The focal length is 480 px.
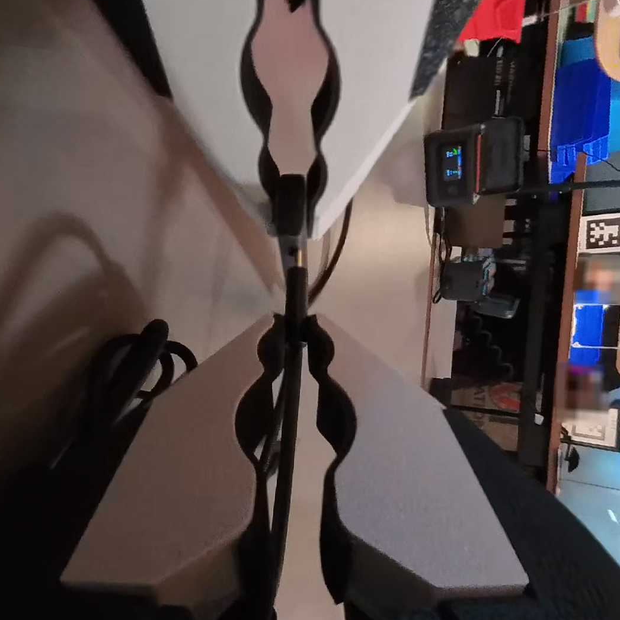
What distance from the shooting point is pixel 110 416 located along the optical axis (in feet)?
0.51

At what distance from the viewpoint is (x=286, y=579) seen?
0.29 metres

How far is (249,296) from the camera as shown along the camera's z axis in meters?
0.25

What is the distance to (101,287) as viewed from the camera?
167 millimetres

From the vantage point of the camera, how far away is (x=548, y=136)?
5.622ft

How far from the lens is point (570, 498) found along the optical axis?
3.47 m

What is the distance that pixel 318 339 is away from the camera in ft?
0.41

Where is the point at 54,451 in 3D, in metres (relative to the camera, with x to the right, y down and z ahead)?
(-0.084, 0.048, 0.149)

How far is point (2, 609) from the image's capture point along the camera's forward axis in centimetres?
5.6

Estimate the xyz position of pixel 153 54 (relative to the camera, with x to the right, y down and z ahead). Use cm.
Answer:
(-3.7, -5.9, 11.9)

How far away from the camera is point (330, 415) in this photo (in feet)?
0.35
